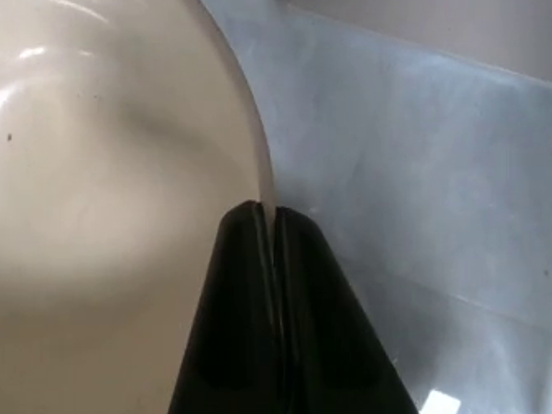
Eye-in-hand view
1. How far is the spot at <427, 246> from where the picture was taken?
69.1 cm
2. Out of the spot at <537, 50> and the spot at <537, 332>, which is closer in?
The spot at <537, 50>
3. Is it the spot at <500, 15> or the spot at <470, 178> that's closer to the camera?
The spot at <500, 15>
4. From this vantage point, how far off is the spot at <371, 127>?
69.2 cm
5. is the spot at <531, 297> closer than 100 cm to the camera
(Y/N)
Y
